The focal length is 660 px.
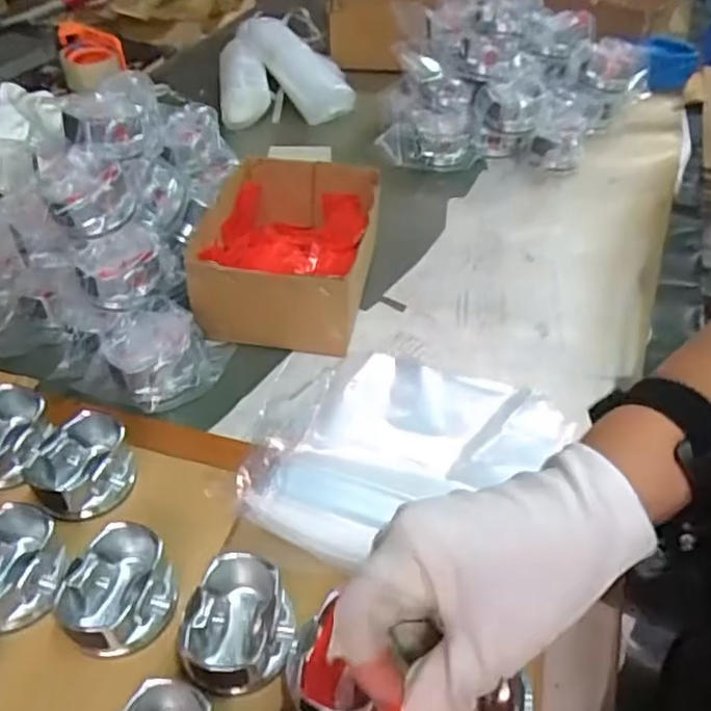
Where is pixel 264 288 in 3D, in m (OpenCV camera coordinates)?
(-0.079, -0.058, 0.577)

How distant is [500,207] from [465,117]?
0.132 metres

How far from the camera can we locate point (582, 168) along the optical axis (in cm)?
85.3

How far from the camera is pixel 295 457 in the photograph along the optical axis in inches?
20.19

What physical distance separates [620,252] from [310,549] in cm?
49.1

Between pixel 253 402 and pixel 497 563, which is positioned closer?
pixel 497 563

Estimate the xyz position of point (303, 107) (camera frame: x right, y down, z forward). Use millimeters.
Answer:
(-76, -359, 961)

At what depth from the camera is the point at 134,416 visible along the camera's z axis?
0.541 meters

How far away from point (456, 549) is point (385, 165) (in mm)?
680

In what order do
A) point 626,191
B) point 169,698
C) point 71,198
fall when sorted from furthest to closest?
point 626,191 → point 71,198 → point 169,698

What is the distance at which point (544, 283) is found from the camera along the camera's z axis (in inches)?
27.64

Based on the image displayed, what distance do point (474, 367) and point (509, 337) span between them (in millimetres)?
61

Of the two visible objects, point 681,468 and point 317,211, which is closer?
point 681,468

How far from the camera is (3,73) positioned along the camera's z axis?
41.84 inches

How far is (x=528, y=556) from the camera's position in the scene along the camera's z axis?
245 millimetres

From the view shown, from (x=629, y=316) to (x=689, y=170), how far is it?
0.337 meters

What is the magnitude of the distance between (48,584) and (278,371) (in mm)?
244

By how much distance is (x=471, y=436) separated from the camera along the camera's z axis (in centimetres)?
53.8

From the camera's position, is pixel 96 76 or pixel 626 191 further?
pixel 96 76

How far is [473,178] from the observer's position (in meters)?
0.875

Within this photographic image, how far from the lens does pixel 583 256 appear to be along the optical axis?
2.399ft

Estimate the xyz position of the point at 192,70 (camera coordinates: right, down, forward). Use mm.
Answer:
(-272, -478, 1114)

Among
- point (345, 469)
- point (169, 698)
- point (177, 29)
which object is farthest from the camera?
point (177, 29)
